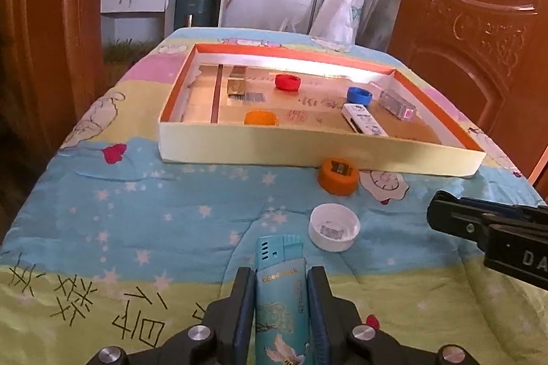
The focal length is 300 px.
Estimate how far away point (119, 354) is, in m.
0.06
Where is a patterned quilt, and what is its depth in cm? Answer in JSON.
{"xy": [170, 219], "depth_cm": 16.8}
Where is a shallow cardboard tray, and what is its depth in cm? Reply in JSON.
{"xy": [315, 152], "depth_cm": 22.1}
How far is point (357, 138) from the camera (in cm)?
21.6
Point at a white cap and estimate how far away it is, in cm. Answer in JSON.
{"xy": [334, 226], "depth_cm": 17.4}
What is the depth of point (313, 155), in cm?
22.3
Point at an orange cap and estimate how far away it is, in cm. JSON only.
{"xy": [337, 176], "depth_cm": 21.0}
